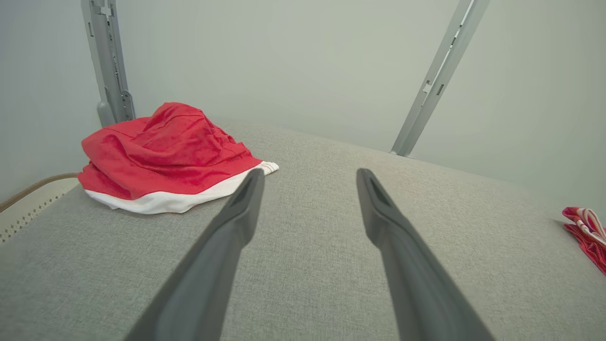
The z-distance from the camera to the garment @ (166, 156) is 0.274 m.
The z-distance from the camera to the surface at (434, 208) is 0.368 m.
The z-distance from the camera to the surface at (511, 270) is 0.293 m.
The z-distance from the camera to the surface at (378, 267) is 0.259 m.
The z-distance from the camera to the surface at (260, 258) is 0.244 m.
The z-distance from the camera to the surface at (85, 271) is 0.202 m.
